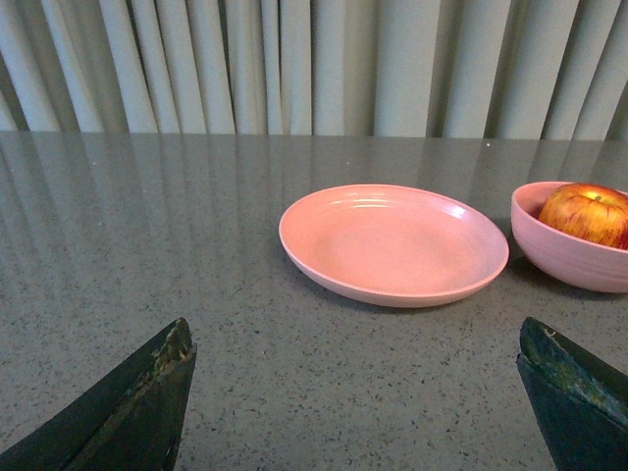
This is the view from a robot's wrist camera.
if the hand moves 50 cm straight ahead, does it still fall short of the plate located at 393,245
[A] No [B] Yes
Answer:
A
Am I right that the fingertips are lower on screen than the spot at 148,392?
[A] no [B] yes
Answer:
A
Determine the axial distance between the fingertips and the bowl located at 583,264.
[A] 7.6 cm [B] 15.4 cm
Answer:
B
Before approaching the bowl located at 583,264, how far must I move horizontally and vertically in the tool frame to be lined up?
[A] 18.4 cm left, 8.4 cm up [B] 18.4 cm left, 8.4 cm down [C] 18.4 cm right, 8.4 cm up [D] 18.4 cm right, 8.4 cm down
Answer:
D
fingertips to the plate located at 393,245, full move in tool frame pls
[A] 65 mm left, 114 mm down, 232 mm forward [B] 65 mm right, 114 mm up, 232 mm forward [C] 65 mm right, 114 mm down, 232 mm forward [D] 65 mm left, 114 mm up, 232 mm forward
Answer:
C
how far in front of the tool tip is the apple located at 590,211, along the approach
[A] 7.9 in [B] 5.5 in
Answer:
A
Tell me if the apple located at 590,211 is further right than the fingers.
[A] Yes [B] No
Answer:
A
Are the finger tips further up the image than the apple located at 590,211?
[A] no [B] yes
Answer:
A
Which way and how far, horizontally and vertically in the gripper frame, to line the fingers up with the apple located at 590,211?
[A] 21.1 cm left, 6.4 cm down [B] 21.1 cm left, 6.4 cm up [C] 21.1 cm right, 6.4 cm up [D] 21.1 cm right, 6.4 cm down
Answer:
D
